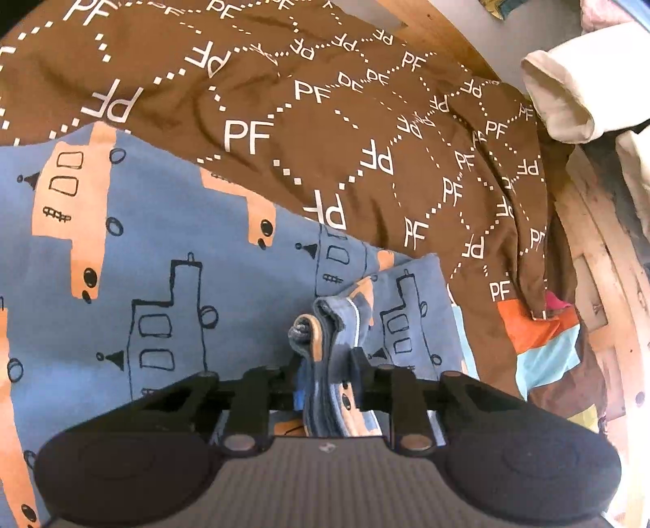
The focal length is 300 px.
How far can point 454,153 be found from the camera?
303 mm

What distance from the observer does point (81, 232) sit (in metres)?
0.102

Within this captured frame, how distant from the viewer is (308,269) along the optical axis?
167mm

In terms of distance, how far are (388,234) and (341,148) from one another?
0.243ft

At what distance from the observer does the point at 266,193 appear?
17.9cm

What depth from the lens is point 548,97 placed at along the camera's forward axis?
0.283m

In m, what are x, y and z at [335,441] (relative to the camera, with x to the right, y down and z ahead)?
(0.002, 0.036, 0.061)

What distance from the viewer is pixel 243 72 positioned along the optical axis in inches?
7.01

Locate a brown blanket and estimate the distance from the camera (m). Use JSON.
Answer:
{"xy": [325, 121], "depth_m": 0.199}

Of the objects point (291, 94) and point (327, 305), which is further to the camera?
point (291, 94)

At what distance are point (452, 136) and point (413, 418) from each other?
35.1cm

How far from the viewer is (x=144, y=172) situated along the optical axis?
0.123m

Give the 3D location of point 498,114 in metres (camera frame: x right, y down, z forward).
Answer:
(0.245, -0.241, 0.333)

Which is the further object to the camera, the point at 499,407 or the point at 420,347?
the point at 420,347

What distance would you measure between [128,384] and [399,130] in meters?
0.274

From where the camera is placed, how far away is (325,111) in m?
0.202

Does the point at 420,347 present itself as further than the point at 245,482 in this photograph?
Yes

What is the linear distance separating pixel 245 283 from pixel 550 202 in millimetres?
522
